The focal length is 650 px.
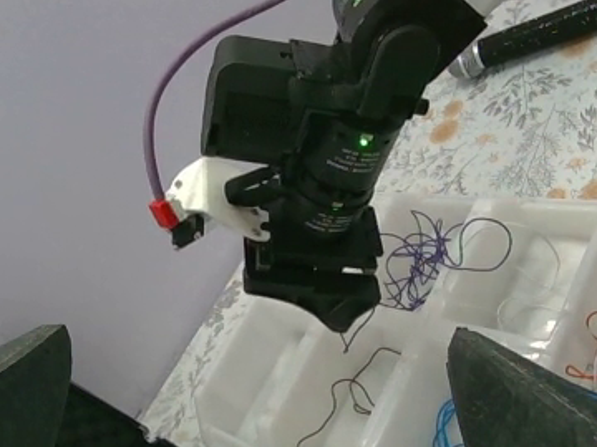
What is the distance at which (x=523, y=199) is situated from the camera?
652 mm

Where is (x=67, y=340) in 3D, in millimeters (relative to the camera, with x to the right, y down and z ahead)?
(-52, 26, 143)

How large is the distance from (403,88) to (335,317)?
20.0cm

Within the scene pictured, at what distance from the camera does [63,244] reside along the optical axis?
2.607ft

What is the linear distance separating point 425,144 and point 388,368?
0.326 meters

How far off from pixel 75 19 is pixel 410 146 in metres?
0.453

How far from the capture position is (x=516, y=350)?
1.699 feet

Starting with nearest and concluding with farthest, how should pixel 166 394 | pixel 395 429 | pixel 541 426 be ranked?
pixel 541 426, pixel 395 429, pixel 166 394

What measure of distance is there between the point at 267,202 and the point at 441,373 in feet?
0.818

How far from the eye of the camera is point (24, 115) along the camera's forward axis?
75.7 centimetres

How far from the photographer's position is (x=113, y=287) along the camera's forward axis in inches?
33.05

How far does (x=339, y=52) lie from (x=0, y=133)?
0.517 m

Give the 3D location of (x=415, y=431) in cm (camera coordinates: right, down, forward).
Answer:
(10.0, 17.9, 55.4)

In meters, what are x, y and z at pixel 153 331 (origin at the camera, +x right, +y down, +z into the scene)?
(-0.200, 0.150, 0.882)

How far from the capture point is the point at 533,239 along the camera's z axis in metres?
0.653

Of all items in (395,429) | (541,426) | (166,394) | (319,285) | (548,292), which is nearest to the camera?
(541,426)

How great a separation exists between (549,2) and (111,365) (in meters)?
0.755

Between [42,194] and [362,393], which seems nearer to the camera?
[362,393]

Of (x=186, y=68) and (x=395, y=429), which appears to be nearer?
(x=395, y=429)

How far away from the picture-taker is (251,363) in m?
0.741

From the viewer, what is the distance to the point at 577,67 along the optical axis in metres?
0.784

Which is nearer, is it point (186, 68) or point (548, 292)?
point (548, 292)

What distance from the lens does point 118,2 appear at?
82.6cm
